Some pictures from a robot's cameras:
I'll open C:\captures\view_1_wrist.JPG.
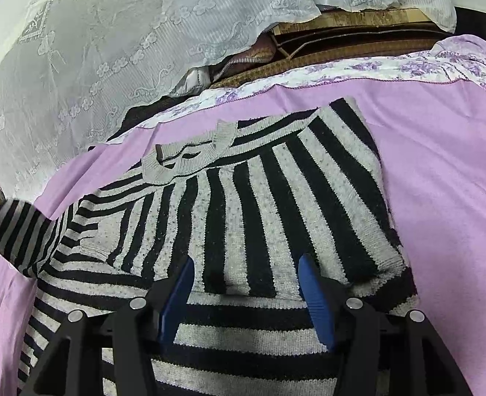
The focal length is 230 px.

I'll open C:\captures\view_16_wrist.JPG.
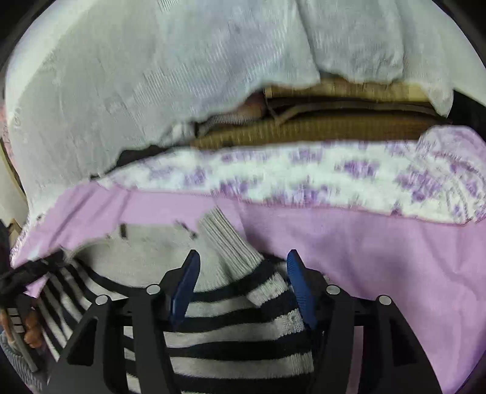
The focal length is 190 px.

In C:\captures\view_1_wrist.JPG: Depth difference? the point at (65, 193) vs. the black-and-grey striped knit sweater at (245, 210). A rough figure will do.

by 235mm

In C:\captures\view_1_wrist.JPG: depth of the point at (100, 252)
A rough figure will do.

Somewhere near 209mm.

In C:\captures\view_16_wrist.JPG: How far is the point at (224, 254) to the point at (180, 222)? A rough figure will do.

Roughly 82mm.

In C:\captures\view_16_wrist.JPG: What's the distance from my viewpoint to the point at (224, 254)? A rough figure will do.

I'd say 143mm.

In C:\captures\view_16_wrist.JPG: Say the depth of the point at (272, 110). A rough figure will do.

It's roughly 364mm from the lens.

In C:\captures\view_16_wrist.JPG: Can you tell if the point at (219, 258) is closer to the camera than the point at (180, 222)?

yes

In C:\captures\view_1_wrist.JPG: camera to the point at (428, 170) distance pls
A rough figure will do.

Maybe 133mm.

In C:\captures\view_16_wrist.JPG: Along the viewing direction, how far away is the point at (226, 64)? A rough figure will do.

288mm from the camera.

